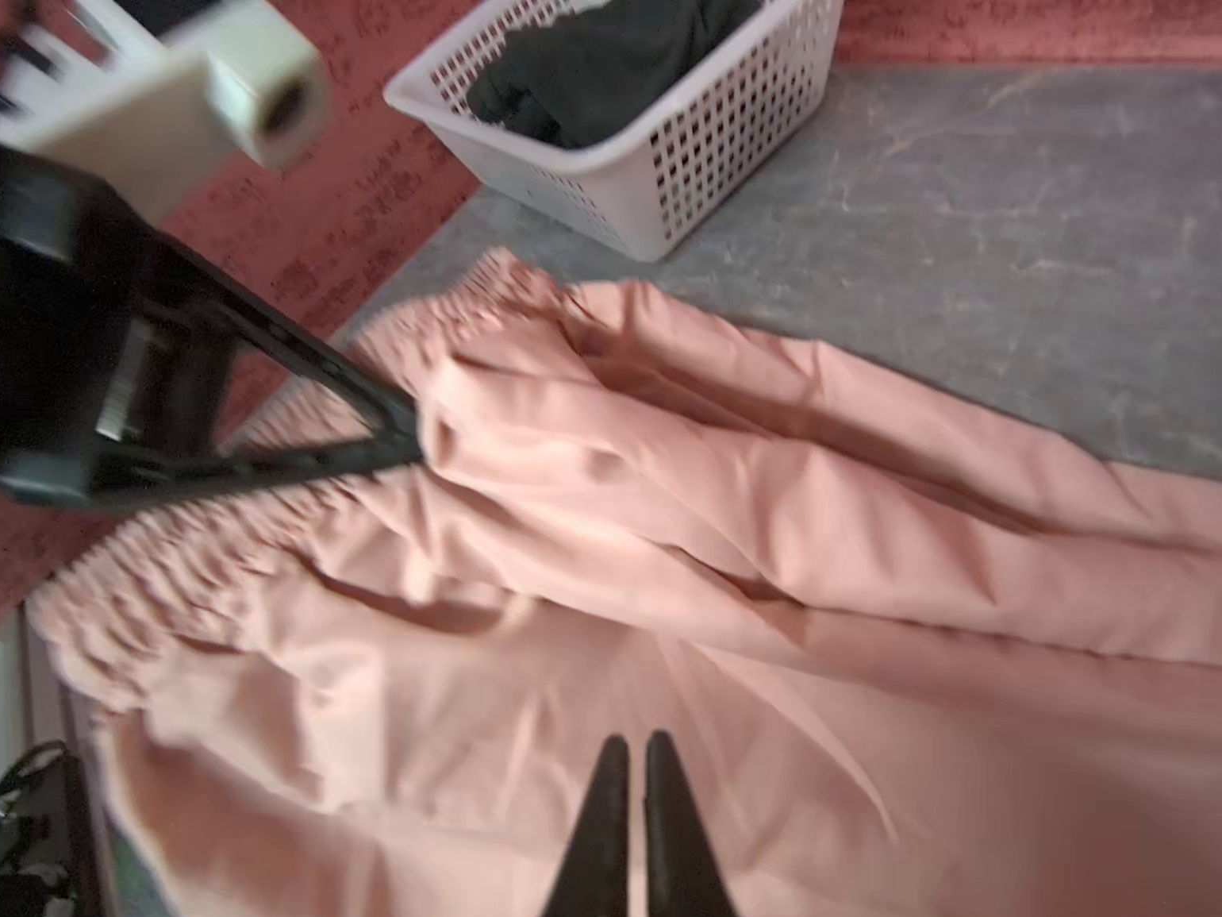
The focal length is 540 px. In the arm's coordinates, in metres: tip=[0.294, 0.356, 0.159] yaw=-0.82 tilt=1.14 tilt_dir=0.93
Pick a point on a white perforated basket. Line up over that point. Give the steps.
White perforated basket: pixel (631, 190)
Going straight down, the gripper lands at: (736, 816)
Gap right in the image ≈ -0.017 m
Gap up in the image ≈ 0.301 m
Image right, in the arm's axes = (cos(yaw), sin(yaw)) = (cos(-0.82), sin(-0.82)) = (0.682, -0.731)
Image up, in the arm's axes = (-sin(yaw), cos(yaw)) = (0.731, 0.682)
Move = gap right × image right + gap up × image up = -0.017 × (0.682, -0.731) + 0.301 × (0.731, 0.682) = (0.208, 0.218) m
New position = tip + move = (0.294, 0.356) + (0.208, 0.218) = (0.502, 0.574) m
Length of the move = √(0.208² + 0.218²) = 0.301 m
Lined up before moving (within 0.02 m)? 0.301 ≥ 0.02, so no
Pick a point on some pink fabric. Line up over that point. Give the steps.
Pink fabric: pixel (1012, 676)
Going straight down, the gripper lands at: (736, 816)
Gap right in the image ≈ 0.093 m
Gap up in the image ≈ 0.036 m
Image right, in the arm's axes = (cos(yaw), sin(yaw)) = (cos(-0.82), sin(-0.82)) = (0.682, -0.731)
Image up, in the arm's axes = (-sin(yaw), cos(yaw)) = (0.731, 0.682)
Move = gap right × image right + gap up × image up = 0.093 × (0.682, -0.731) + 0.036 × (0.731, 0.682) = (0.090, -0.043) m
New position = tip + move = (0.294, 0.356) + (0.090, -0.043) = (0.384, 0.313) m
Length of the move = √(0.090² + (-0.043)²) = 0.100 m
Lined up before moving (within 0.02 m)? 0.100 ≥ 0.02, so no
